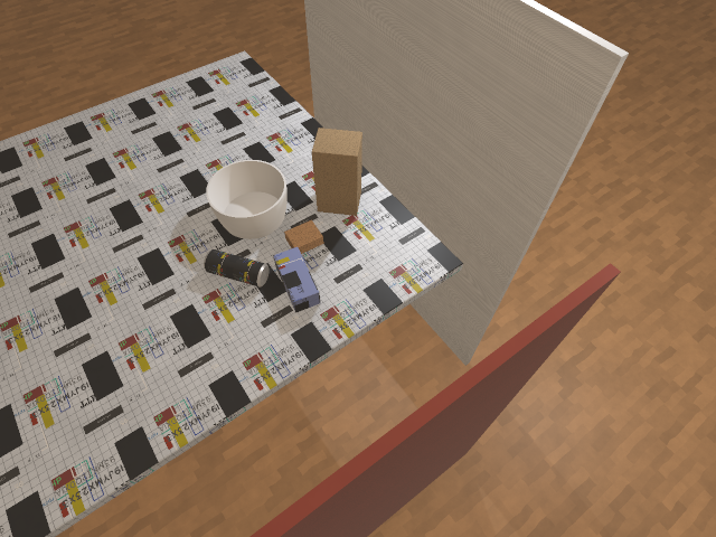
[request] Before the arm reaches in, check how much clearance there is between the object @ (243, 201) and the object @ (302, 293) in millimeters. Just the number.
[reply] 84
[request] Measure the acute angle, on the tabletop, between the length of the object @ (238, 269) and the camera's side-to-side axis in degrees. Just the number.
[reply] 18
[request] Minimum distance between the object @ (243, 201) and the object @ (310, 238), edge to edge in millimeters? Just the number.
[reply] 31
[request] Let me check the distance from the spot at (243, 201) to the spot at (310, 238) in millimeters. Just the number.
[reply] 226
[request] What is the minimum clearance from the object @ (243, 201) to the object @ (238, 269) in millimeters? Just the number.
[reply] 61
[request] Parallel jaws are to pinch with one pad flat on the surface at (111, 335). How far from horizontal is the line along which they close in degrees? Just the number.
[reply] 90
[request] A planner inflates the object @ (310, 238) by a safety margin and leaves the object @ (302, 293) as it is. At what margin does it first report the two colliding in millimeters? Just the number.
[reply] 10
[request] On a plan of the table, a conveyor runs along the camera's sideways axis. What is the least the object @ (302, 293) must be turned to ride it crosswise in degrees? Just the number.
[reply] 25
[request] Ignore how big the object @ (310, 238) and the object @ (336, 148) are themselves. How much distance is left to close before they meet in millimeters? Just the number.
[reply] 51
